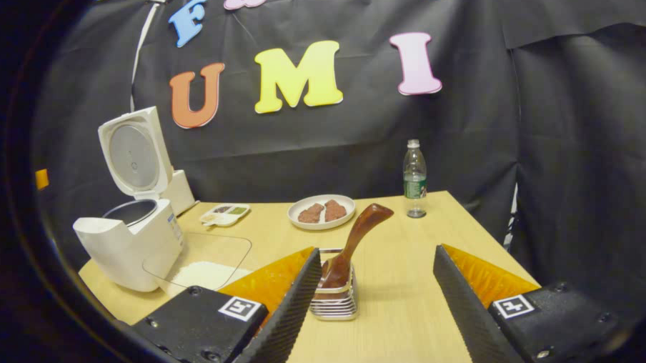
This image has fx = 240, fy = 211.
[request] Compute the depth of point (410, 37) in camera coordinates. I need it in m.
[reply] 0.655
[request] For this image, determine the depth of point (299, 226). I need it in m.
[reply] 0.607
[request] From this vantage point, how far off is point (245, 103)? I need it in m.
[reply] 0.832
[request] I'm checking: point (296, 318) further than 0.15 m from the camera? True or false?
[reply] false
